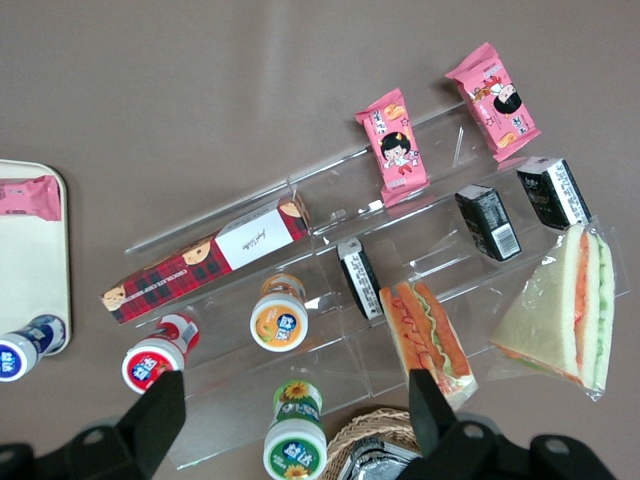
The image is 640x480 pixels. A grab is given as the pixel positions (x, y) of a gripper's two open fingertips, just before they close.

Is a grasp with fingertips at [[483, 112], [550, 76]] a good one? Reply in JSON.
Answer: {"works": false, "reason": "finger_hits_object"}

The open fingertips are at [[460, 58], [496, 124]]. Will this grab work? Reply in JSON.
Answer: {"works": false, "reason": "finger_hits_object"}

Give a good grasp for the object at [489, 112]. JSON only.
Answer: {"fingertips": [[460, 137], [524, 97]]}

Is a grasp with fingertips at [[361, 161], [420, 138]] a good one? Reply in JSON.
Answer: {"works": true}

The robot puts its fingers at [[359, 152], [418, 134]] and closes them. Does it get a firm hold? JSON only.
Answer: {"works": true}

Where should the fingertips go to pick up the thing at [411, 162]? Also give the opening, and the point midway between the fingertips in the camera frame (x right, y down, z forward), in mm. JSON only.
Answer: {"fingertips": [[364, 159], [417, 140]], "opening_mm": 69, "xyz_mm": [80, -109, 464]}

